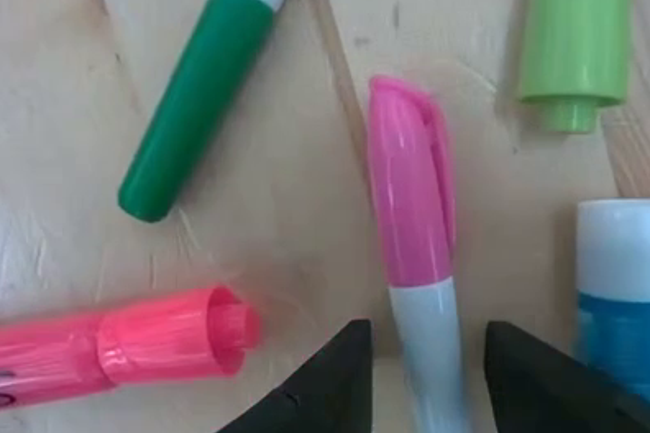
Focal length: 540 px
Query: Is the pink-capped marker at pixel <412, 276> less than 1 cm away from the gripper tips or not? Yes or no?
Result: No.
